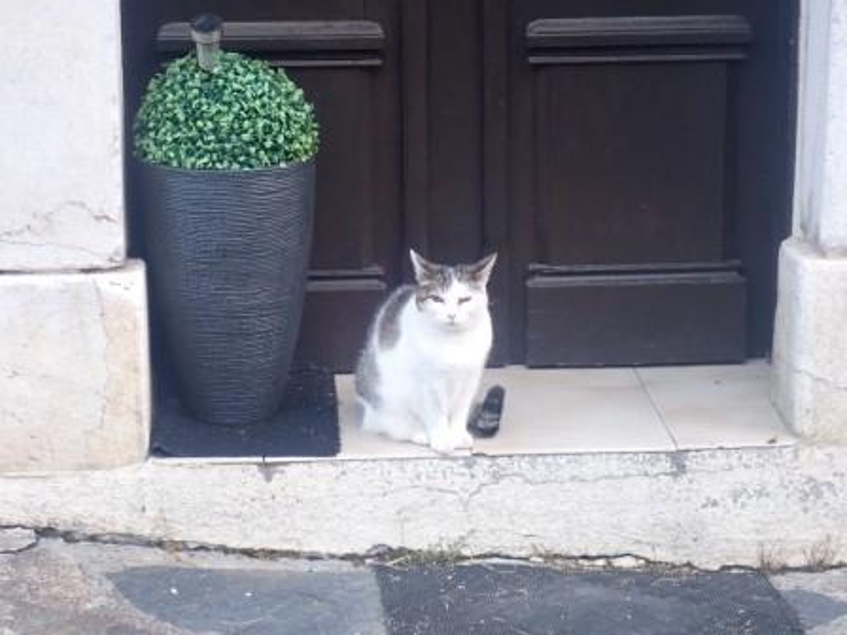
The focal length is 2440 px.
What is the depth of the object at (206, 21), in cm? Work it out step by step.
Edges: (190, 22), (222, 22)
Physical size: about 5.4 cm
Size in the image = 222 - 190 = 32 px
Depth = focal length * physical size / size in the image = 2440 * 5.4 / 32 = 411.8 cm
